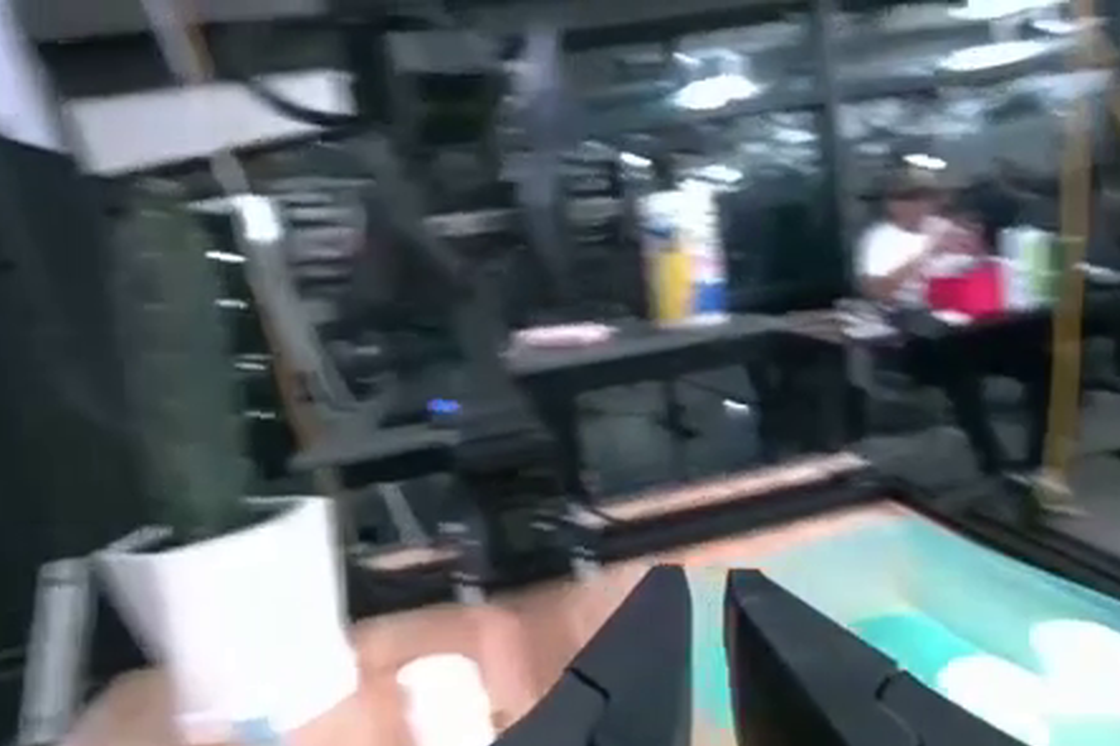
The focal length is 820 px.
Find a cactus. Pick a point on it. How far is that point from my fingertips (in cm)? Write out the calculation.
Where the fingertips would meet: at (720, 597), depth ≈ 10.9 cm
Cactus: at (183, 393), depth ≈ 54.2 cm
Ahead = object depth − fingertip depth = 54.2 − 10.9 = 43.3 cm
Right of the fingertips ≈ -31.6 cm
Down from the fingertips ≈ -6.2 cm
Straight-line distance = √(ahead² + right² + down²) = √(43.3² + (-31.6)² + (-6.2)²) = 54.0 cm
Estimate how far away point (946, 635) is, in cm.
53.9
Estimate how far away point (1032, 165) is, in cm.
356.4
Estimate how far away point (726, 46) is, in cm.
337.6
